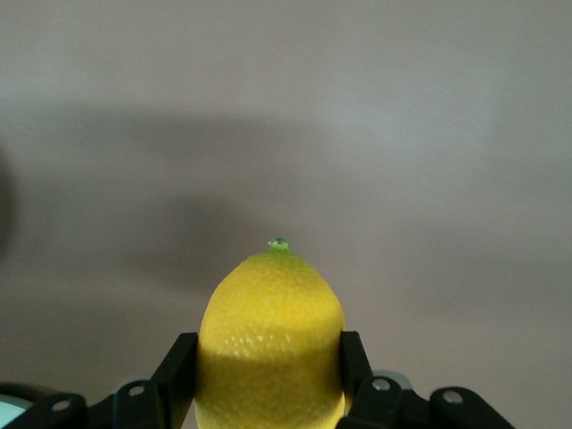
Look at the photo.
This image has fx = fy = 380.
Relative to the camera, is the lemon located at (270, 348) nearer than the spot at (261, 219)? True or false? True
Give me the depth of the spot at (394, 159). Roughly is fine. I'd estimate 30 cm.
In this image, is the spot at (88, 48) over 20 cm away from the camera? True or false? True
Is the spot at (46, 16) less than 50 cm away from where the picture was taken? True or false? True
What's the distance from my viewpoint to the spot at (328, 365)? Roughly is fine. Its depth is about 14 cm.
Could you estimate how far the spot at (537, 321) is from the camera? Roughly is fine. It's about 33 cm away.
